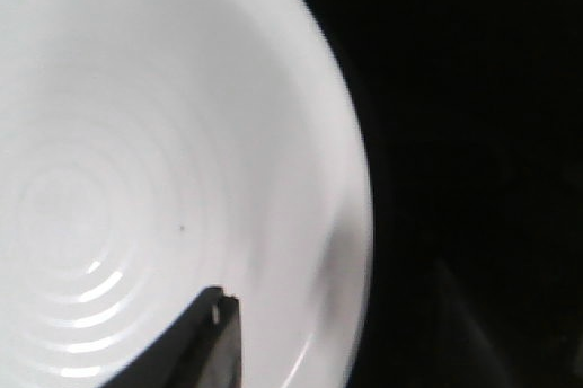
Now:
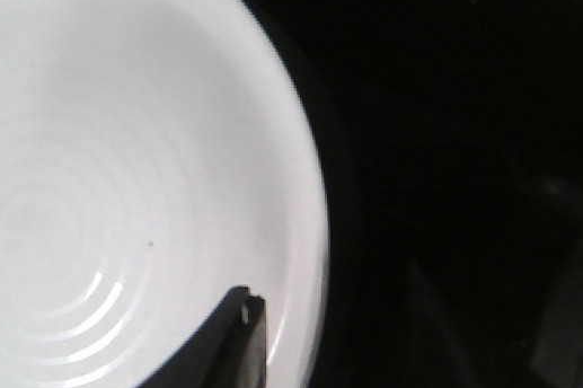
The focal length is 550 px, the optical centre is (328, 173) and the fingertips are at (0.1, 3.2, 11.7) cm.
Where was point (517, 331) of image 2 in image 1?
[557, 321]
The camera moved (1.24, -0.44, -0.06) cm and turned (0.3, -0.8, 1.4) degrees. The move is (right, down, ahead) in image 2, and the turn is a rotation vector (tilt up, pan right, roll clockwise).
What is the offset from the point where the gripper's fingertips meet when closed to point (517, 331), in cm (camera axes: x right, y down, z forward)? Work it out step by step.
Match in image 1: (557, 321)
Lens distortion: small
Corrected for the turn = (557, 321) rotated by (-0.3, 0.8, -1.4) degrees = (570, 319)
Disparity in x = 570 - 517 = 53 px
Pixels from centre = 570 - 328 = 242 px
Depth = (focal length * move right - pixels from centre * move ahead) / disparity = (550 * 1.24 - 242 * (-0.06)) / 53 = (682 - (-14.52)) / 53 = 696.52 / 53 = 13.1 cm
Right of the camera = (x - centre x) * depth / focal length = (517 - 328) * 13.1 / 550 = 4.5 cm
Down from the camera = (y - centre y) * depth / focal length = (331 - 173) * 13.1 / 550 = 3.8 cm
Offset = (right, down, depth) - fingertips = (4.5, 3.8, 13.1) - (0.1, 3.2, 11.7) = (4.4, 0.6, 1.4) cm
Would closing now pinch that exact spot? maybe
